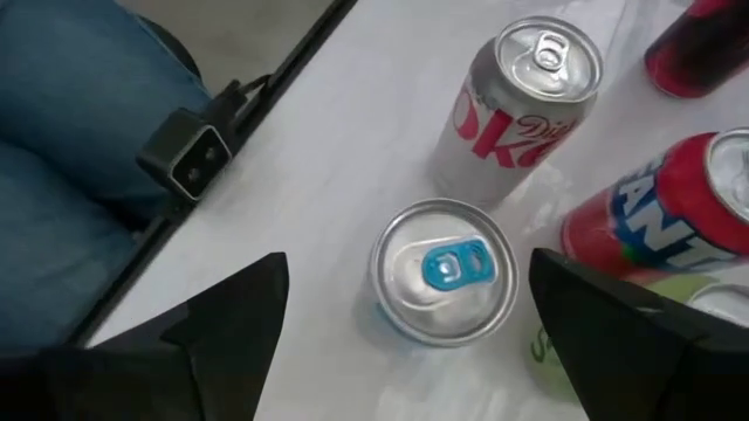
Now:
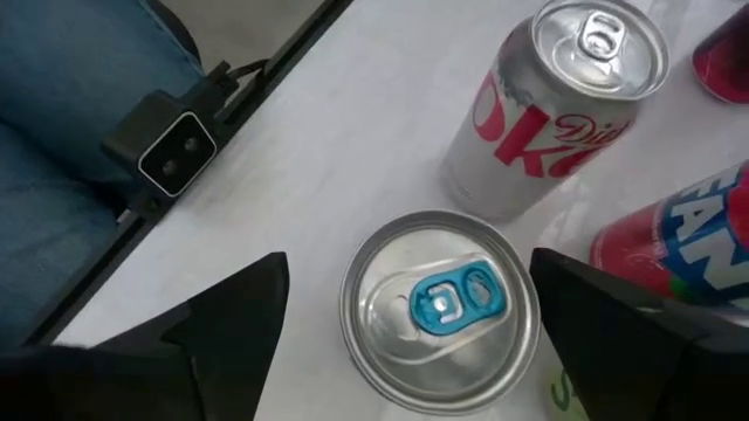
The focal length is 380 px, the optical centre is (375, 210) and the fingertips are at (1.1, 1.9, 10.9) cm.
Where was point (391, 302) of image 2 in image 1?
[408, 265]
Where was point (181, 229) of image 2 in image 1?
[203, 229]
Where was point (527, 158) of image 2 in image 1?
[498, 152]
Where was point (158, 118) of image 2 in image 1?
[184, 132]
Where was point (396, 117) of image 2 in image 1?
[387, 120]
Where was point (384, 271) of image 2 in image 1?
[403, 243]
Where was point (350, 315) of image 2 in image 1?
[378, 277]
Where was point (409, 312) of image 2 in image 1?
[421, 272]
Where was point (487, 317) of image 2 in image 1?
[480, 280]
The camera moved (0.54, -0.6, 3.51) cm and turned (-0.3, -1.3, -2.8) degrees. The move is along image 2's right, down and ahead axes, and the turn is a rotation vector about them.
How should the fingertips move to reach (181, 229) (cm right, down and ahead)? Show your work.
Same point in image 1: (203, 229)
Lens distortion: small
With the camera's turn undone = (203, 229) rotated by (0.3, 1.3, 2.8) degrees = (213, 219)
Parallax in x = 213 - 181 = 32 px
Pixels from centre = 213 - 375 = -162 px
Depth = (focal length * move right - pixels from centre * move ahead) / parallax = (380 * 0.54 - (-162) * 3.51) / 32 = (205.2 - (-568.62)) / 32 = 773.82 / 32 = 24.2 cm
Right of the camera = (x - centre x) * depth / focal length = (181 - 375) * 24.2 / 380 = -12.4 cm
Down from the camera = (y - centre y) * depth / focal length = (229 - 210) * 24.2 / 380 = 1.2 cm
From the fingertips = (right, down, depth) - fingertips = (-12.4, 1.2, 24.2) - (1.1, 1.9, 10.9) = (-13.5, -0.7, 13.3) cm
Would closing now pinch that exact spot? no
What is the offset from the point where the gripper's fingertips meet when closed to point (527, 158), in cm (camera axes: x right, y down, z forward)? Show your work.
Same point in image 1: (498, 152)
Lens distortion: small, but there's too little parallax to triangulate reliably
Depth by eye ~ 17.3 cm
Right of the camera = (x - centre x) * depth / focal length = (527 - 375) * 17.3 / 380 = 6.9 cm
Down from the camera = (y - centre y) * depth / focal length = (158 - 210) * 17.3 / 380 = -2.4 cm
From the fingertips = (right, down, depth) - fingertips = (6.9, -2.4, 17.3) - (1.1, 1.9, 10.9) = (5.8, -4.3, 6.4) cm
Would closing now pinch that exact spot? no
